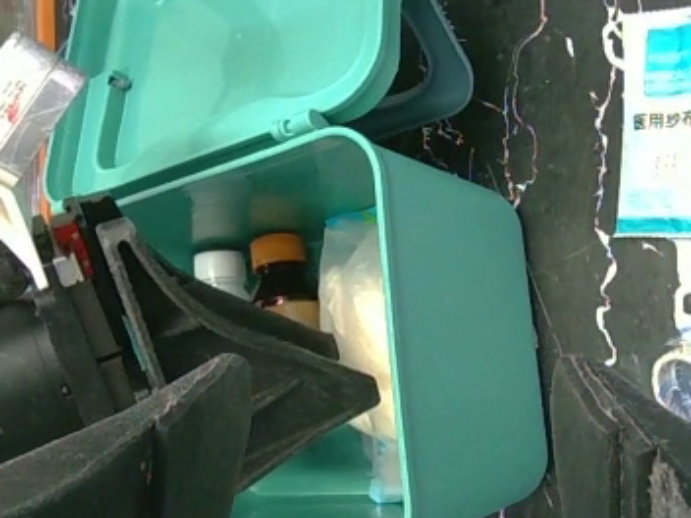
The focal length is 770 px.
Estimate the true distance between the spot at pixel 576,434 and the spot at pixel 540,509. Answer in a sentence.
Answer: Measured point to point, the spot at pixel 576,434 and the spot at pixel 540,509 are 0.247 m apart.
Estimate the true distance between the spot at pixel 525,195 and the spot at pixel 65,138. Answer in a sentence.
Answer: Measured point to point, the spot at pixel 525,195 and the spot at pixel 65,138 are 0.240 m apart.
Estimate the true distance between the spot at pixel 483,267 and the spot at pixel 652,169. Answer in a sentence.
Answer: Measured point to point, the spot at pixel 483,267 and the spot at pixel 652,169 are 0.087 m apart.
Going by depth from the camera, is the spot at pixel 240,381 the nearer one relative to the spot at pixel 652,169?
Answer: Yes
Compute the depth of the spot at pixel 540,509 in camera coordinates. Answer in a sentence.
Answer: From the look of it, the spot at pixel 540,509 is 0.349 m from the camera.
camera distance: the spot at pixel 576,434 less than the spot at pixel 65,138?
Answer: Yes
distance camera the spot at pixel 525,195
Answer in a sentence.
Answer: From where the picture was taken, the spot at pixel 525,195 is about 0.368 m away.
